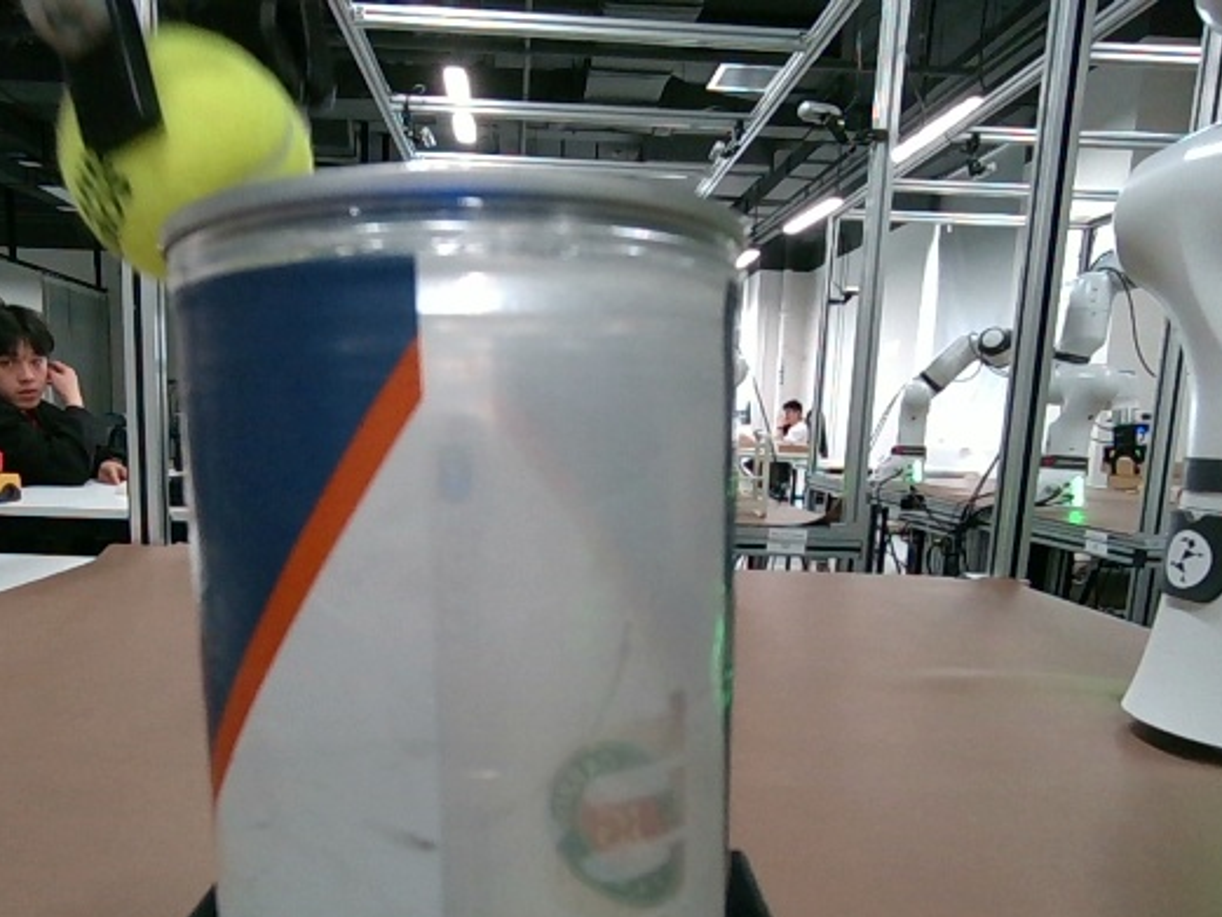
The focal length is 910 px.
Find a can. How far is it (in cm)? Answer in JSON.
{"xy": [458, 374], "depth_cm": 8.6}
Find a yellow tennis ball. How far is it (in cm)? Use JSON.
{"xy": [233, 127], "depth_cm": 25.9}
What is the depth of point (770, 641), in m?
0.827
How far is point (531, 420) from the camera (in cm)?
8.8
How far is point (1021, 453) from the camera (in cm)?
117.0
